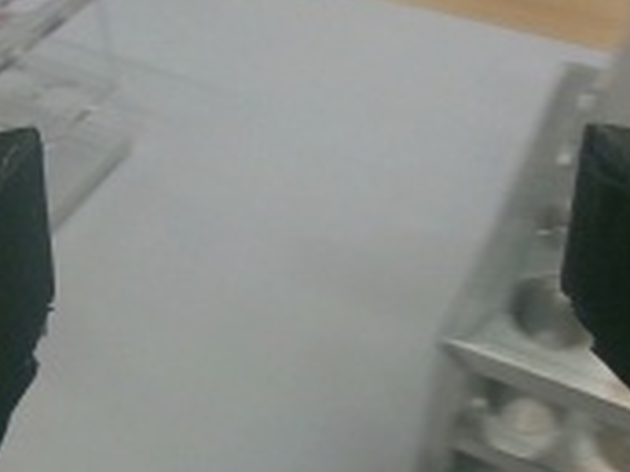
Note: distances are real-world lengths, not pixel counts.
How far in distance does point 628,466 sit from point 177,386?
0.399 ft

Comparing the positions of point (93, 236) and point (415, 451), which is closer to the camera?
point (415, 451)

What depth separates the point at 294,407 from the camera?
228 mm

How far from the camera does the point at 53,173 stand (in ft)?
0.93

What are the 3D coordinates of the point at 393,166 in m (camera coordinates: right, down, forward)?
(0.028, -0.026, 0.296)

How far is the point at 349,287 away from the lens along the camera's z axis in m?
0.26

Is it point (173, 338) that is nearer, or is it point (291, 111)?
point (173, 338)

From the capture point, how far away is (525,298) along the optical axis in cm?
16.2

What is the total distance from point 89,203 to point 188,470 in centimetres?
11.1

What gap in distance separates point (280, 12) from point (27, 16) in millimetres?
155

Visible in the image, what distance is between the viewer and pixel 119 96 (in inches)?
12.75

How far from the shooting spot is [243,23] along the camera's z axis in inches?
14.22

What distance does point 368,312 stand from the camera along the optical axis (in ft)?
0.82

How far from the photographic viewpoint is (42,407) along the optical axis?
0.742 ft

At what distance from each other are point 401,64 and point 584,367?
0.21 m

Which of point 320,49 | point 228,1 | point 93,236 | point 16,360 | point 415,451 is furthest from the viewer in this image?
point 228,1

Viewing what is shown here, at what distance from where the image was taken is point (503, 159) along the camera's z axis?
299mm

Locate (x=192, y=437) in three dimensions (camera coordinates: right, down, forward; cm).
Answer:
(-3.4, 5.5, 22.1)

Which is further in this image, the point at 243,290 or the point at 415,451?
the point at 243,290

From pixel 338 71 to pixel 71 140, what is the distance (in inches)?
4.55

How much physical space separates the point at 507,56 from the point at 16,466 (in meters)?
0.25

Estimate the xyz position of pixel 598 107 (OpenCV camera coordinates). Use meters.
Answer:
(0.069, -0.032, 0.200)

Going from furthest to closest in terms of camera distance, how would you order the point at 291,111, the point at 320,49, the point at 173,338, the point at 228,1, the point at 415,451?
the point at 228,1 > the point at 320,49 > the point at 291,111 > the point at 173,338 > the point at 415,451
